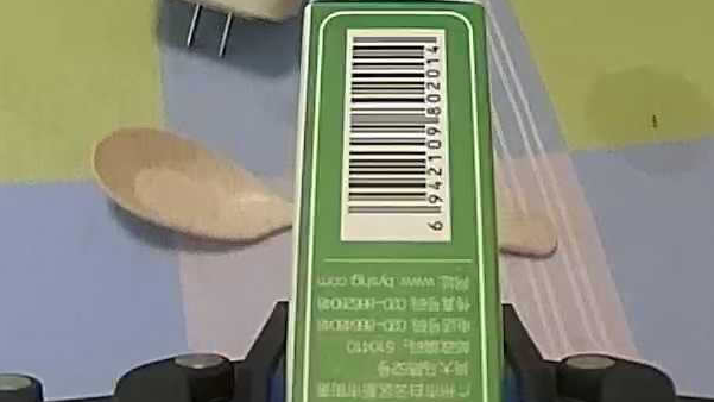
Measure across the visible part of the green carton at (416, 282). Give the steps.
Real span ≈ 2.9 cm
Edge pixels: (292, 282), (499, 282)
Span in the image = 499 − 292 = 207 px
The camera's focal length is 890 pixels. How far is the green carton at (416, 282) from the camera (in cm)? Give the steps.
Depth = focal length × real span / span in the image = 890 × 2.9 / 207 = 12.5 cm
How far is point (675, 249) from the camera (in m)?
0.315
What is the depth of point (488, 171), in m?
0.130
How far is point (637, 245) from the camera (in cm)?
31.2
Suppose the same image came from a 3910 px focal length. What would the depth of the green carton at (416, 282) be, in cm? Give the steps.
Depth = focal length × real span / span in the image = 3910 × 2.9 / 207 = 54.8 cm
